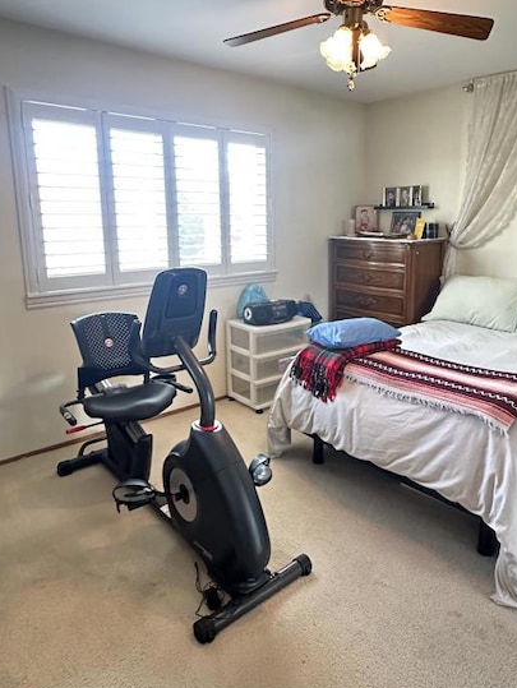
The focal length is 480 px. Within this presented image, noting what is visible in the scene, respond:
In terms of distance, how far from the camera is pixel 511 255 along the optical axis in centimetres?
370

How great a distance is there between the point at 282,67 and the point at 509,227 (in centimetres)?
216

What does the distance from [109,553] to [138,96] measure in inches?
109

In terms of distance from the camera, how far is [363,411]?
2432 millimetres

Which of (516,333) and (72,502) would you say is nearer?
(72,502)

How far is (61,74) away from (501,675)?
3.60 meters

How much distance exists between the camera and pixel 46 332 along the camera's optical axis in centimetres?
314

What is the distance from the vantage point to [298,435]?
3356 millimetres

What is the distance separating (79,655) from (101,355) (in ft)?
5.04

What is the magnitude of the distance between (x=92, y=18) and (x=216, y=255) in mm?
1719

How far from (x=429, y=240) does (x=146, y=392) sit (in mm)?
2670

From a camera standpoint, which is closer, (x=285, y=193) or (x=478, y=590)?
(x=478, y=590)

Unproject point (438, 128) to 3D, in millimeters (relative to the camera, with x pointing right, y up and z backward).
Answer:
(1566, 1882, -3954)

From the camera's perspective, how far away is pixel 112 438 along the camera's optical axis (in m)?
2.89

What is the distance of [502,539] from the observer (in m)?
1.83

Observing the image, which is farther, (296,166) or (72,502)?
(296,166)

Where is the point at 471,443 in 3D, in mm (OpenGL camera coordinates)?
(891, -405, -1987)

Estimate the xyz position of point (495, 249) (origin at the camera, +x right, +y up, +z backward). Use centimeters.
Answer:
(195, 79, -379)

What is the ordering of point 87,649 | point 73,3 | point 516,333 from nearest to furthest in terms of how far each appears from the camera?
1. point 87,649
2. point 73,3
3. point 516,333

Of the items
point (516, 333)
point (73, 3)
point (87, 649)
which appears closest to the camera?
point (87, 649)

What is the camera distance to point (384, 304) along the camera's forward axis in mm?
4144

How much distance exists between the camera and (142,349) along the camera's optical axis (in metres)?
2.20

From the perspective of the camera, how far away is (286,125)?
3963 mm
